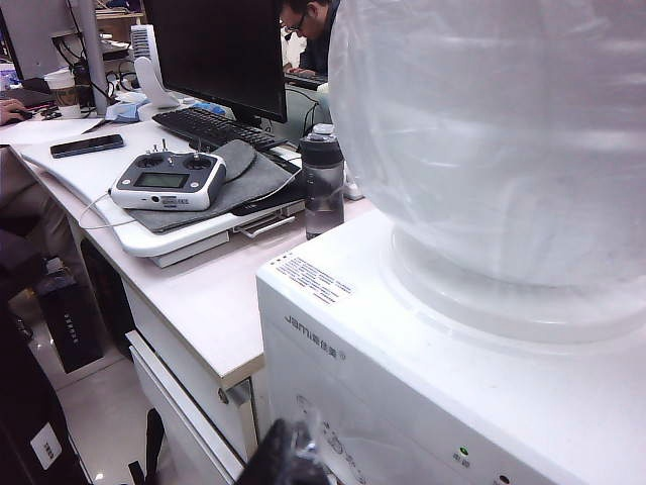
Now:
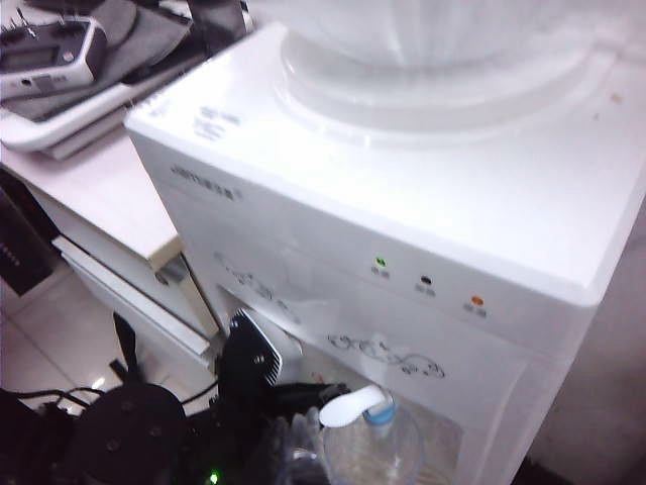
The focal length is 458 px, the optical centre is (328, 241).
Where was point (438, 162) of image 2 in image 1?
[523, 368]
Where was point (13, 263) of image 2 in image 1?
[72, 339]
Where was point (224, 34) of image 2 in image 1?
[325, 188]
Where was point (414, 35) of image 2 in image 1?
[516, 268]
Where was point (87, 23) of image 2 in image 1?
[214, 159]
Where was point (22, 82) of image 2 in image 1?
[152, 198]
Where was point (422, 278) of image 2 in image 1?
[501, 476]
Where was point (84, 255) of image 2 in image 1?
[151, 353]
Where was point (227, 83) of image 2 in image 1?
[342, 254]
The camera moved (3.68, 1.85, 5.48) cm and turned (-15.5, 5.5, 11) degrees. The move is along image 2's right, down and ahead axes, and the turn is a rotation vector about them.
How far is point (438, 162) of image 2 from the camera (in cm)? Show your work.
In image 1: (523, 368)
Lens distortion: small
With the camera's turn undone = (523, 368) rotated by (15.5, -5.5, -11) degrees = (476, 207)
Parallax in y = 207 - 162 = 45 px
Pixels from centre = 207 - 241 = -34 px
Depth = (focal length · move down - pixels from centre · move ahead) / parallax = (458 · 1.85 - (-34) · 5.48) / 45 = (847.3 - (-186.32)) / 45 = 1033.62 / 45 = 23.0 cm
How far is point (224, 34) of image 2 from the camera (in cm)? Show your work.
In image 1: (325, 188)
Lens distortion: small
With the camera's turn undone = (325, 188) rotated by (15.5, -5.5, -11) degrees = (256, 61)
Parallax in x = 256 - 224 = 32 px
Pixels from centre = 256 - 328 = -72 px
Depth = (focal length · move right - pixels from centre · move ahead) / parallax = (458 · 3.68 - (-72) · 5.48) / 32 = (1685.44 - (-394.56)) / 32 = 2080 / 32 = 65.0 cm
